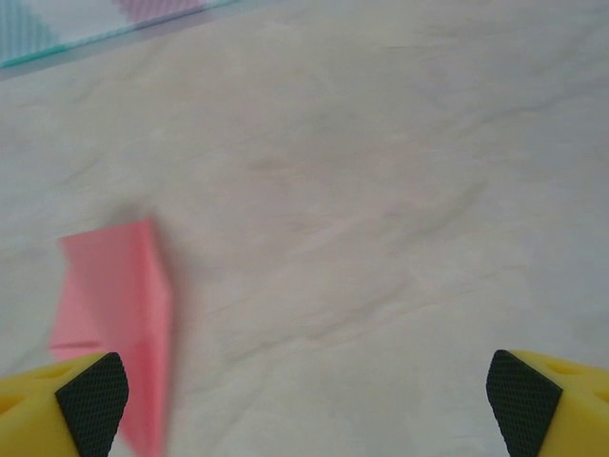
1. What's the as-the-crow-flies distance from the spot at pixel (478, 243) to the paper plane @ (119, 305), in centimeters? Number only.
29.0
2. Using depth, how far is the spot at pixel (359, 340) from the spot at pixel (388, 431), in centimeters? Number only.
6.4
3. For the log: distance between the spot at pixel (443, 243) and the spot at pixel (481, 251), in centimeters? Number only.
2.8
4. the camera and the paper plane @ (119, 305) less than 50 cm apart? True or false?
True.
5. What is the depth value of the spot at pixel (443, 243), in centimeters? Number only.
29.0
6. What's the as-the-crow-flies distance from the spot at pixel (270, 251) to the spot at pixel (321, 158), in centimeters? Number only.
9.3
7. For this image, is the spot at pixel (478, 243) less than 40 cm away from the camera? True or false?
True.
